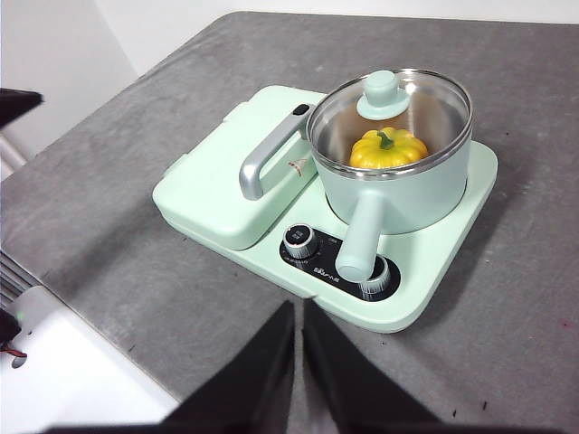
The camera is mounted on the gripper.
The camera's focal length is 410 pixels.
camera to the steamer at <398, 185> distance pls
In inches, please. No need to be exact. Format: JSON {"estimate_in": 14}
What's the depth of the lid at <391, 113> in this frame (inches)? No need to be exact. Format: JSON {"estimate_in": 15}
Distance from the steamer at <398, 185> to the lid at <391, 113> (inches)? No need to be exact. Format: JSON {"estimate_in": 3}
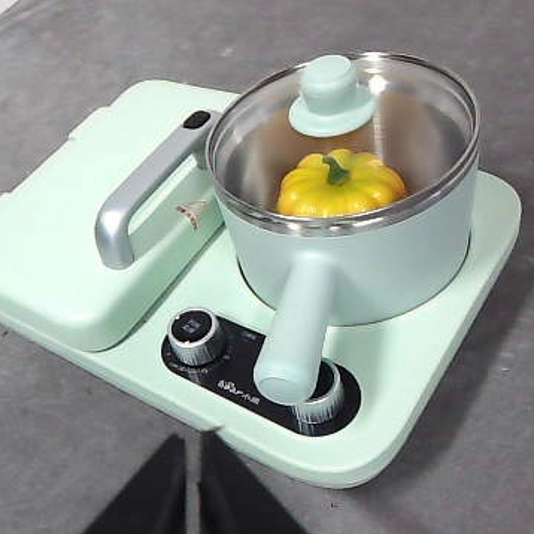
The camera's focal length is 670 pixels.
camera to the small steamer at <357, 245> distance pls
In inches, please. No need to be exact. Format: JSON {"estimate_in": 14}
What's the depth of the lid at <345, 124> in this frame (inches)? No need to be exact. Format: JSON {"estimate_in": 15}
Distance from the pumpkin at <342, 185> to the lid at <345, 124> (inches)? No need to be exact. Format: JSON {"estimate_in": 2}
